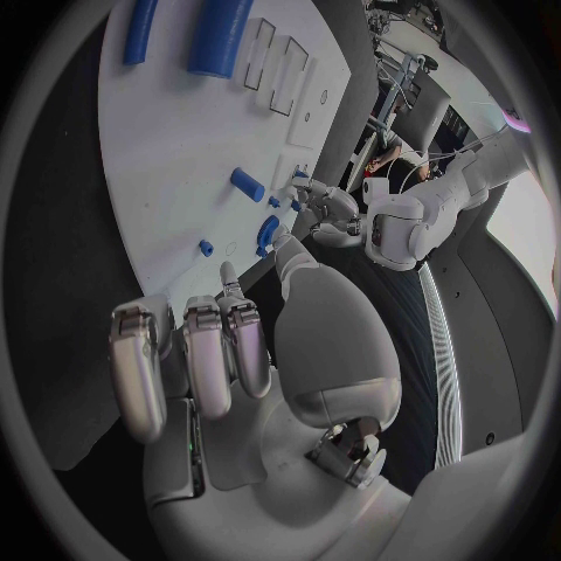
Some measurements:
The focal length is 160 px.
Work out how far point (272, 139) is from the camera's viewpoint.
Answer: about 18.0 centimeters
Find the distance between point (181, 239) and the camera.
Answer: about 14.1 centimeters
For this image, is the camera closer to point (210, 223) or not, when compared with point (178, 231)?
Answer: nope
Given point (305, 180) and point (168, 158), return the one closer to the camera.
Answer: point (168, 158)
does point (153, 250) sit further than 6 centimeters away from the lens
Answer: yep
